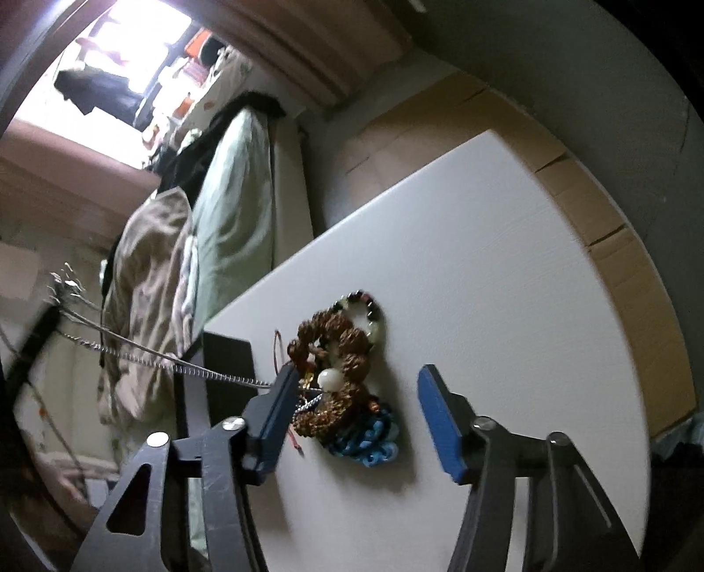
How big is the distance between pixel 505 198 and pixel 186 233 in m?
0.652

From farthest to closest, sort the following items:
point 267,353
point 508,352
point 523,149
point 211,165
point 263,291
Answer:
point 211,165
point 523,149
point 263,291
point 267,353
point 508,352

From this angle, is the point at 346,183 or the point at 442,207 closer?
the point at 442,207

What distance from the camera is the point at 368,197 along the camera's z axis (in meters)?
0.882

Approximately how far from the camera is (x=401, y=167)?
824 mm

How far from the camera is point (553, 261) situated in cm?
12.2

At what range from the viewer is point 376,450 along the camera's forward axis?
14.9 centimetres

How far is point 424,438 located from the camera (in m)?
0.146

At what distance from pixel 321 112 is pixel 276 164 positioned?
667 millimetres

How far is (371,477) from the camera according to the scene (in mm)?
158

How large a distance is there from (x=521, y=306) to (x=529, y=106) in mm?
827

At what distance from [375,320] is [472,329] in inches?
2.74

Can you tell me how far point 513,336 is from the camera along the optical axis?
130 millimetres

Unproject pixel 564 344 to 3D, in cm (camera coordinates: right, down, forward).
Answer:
(10.9, 2.2, 11.0)

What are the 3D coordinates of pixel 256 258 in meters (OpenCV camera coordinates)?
(-0.219, -0.096, 0.567)

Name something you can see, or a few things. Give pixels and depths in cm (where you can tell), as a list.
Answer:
- dark-and-green stone bead bracelet (368, 308)
- blue chunky-link chain (374, 439)
- cream round bead (329, 379): 17.2 cm
- white tabletop (506, 263): 14.2 cm
- thin red cord (295, 442)
- brown knobbly-seed bead bracelet (339, 343)

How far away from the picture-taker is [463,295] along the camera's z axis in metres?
0.156

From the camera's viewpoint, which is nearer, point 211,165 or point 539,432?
point 539,432
